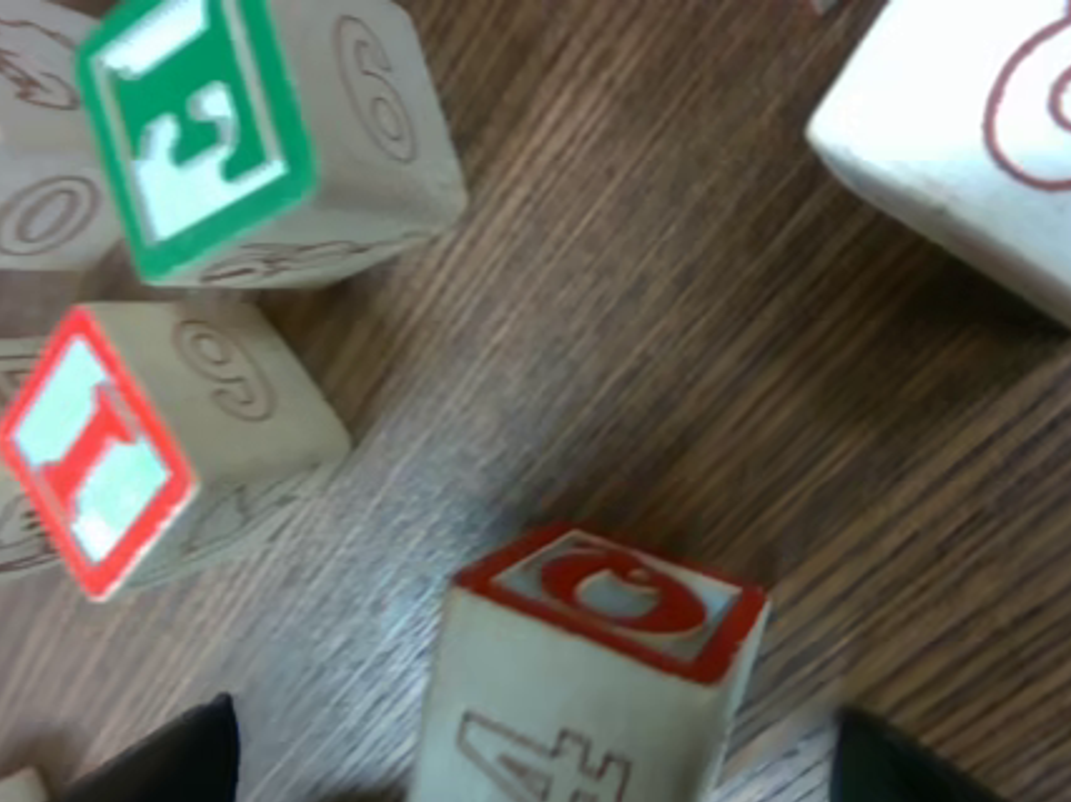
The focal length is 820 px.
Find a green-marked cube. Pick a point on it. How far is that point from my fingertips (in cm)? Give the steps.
Where the fingertips would meet: pixel (532, 748), depth ≈ 9.5 cm
Green-marked cube: pixel (259, 98), depth ≈ 8.7 cm
Ahead = object depth − fingertip depth = 8.7 − 9.5 = -0.8 cm
Right of the fingertips ≈ -2.9 cm
Down from the fingertips ≈ -7.2 cm
Total distance = √(ahead² + right² + down²) = √((-0.8)² + (-2.9)² + (-7.2)²) = 7.8 cm
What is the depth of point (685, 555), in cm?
10.4
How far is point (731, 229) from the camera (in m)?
0.096
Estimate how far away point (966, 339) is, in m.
0.086
